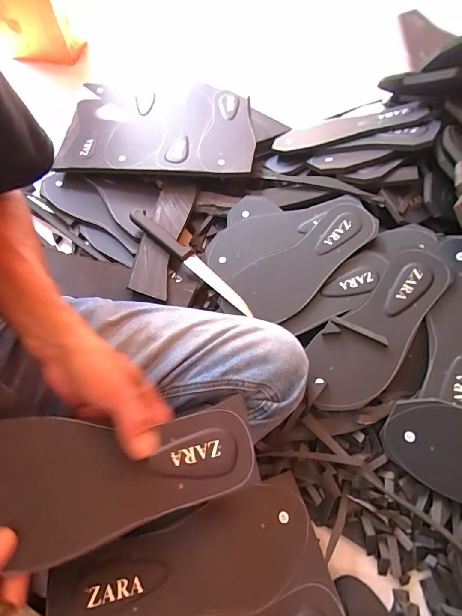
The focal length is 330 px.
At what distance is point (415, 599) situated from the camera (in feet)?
1.239

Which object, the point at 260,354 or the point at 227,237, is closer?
the point at 260,354

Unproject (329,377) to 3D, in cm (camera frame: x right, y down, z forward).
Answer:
(12.6, 8.9, 43.0)

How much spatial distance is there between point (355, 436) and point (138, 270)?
0.376m

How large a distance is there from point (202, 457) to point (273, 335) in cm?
14.6

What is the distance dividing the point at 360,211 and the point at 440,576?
0.454 metres

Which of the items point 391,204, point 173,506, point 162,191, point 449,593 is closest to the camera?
point 173,506

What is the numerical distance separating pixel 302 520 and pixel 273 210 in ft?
1.407

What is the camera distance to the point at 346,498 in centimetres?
39.5

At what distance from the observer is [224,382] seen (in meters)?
0.346

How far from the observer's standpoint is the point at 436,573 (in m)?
0.382

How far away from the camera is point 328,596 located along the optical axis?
32.9 centimetres

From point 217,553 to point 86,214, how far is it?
1.724ft

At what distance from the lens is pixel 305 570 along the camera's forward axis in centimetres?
33.9

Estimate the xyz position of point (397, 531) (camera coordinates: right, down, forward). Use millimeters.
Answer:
(194, 260, 393)

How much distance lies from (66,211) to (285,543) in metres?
0.580

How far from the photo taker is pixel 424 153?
0.495m

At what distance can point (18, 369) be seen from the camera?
1.132 feet

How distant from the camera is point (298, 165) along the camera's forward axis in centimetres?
58.4

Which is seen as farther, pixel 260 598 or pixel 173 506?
pixel 260 598

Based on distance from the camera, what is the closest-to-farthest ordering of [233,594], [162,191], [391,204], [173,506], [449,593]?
[173,506], [233,594], [449,593], [391,204], [162,191]

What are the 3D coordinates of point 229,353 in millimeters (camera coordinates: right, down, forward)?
(-2, 48, 353)
